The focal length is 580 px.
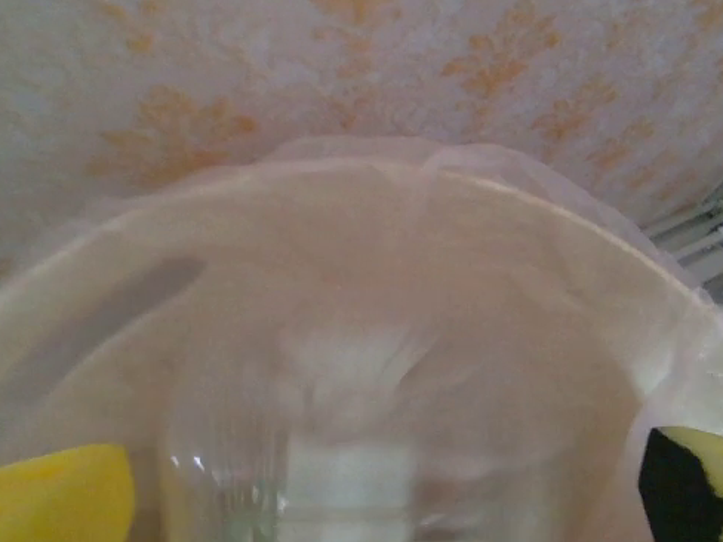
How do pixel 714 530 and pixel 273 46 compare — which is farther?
pixel 273 46

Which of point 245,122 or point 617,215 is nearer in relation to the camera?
point 245,122

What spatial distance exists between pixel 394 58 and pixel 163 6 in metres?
0.089

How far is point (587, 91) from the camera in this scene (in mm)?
304

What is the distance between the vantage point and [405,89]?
9.24 inches

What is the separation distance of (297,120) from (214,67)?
1.79 inches

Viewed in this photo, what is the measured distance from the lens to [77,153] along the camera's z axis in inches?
7.42

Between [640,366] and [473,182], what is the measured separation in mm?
88

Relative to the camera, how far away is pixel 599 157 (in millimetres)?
388

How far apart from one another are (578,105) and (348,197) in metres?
0.187

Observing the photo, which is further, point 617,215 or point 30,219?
point 617,215

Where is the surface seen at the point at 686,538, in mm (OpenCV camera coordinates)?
(47, 39, 84)

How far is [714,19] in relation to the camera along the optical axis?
0.300 metres

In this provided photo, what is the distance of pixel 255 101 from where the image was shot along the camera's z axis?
0.204 metres

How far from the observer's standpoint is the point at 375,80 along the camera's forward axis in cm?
22.2

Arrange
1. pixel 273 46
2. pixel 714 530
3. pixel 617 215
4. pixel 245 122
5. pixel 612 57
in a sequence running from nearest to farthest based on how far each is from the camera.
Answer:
pixel 714 530 < pixel 273 46 < pixel 245 122 < pixel 612 57 < pixel 617 215

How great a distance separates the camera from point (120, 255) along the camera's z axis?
17.7 cm

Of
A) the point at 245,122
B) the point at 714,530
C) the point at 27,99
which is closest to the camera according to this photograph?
the point at 714,530

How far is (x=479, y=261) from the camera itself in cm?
21.1

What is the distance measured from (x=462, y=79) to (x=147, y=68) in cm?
13.2

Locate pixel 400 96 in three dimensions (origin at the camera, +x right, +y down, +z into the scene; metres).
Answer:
(0.016, -0.072, 0.238)

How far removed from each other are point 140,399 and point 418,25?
17.3cm

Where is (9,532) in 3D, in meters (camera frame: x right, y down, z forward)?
(-0.042, 0.031, 0.072)
